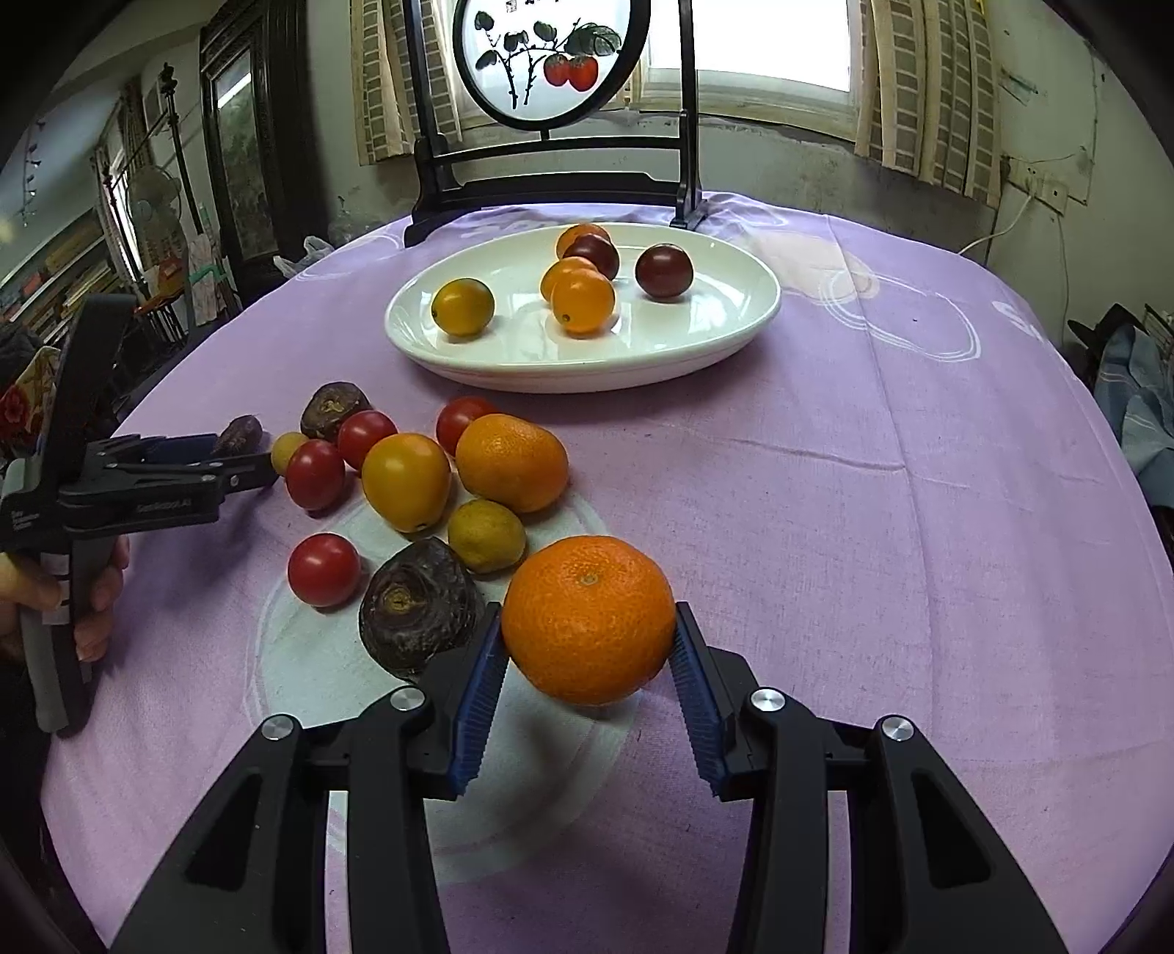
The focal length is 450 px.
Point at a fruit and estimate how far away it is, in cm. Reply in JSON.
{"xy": [588, 614], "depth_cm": 10.0}
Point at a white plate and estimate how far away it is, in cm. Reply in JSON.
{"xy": [523, 349], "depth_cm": 25.3}
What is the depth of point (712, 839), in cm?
9.7
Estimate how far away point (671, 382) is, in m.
0.231
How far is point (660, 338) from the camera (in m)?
0.253
